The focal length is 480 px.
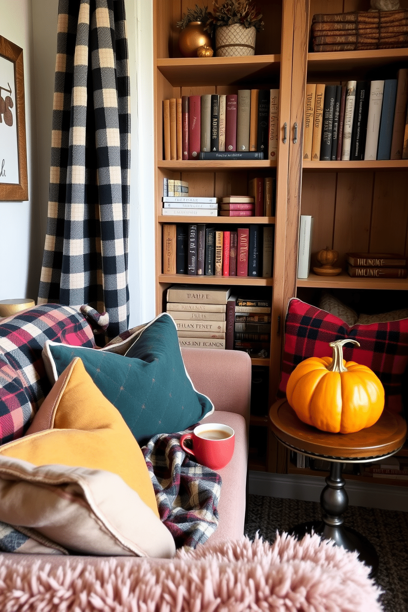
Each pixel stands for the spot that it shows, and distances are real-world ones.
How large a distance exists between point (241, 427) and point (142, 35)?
1462 millimetres

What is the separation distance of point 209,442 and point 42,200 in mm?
1193

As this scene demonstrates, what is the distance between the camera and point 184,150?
6.54ft

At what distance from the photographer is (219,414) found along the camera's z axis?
1.61 metres

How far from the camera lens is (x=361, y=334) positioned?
68.0 inches

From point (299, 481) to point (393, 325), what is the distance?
815 mm

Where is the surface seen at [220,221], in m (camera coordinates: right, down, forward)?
(0.07, -0.34, 1.96)

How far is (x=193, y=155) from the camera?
198 cm

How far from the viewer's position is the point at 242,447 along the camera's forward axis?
1.43m

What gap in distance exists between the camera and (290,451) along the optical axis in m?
2.05

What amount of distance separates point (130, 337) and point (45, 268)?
493 mm

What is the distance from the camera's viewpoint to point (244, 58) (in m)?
1.81

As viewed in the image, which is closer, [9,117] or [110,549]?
[110,549]

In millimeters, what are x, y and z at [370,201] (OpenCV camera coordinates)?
(717, -448, 2076)

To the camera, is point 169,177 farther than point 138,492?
Yes

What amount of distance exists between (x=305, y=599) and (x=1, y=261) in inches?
55.9

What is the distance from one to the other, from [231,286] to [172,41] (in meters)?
1.09

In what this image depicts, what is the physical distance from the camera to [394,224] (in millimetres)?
2074

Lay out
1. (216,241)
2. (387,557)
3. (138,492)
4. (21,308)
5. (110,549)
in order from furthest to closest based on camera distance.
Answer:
(216,241) → (387,557) → (21,308) → (138,492) → (110,549)

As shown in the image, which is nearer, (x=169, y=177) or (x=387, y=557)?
(x=387, y=557)

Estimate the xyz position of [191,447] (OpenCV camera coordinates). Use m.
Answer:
(-0.03, 0.37, 1.25)

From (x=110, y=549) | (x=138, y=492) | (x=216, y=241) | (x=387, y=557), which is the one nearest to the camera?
(x=110, y=549)

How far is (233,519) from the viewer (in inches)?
42.6
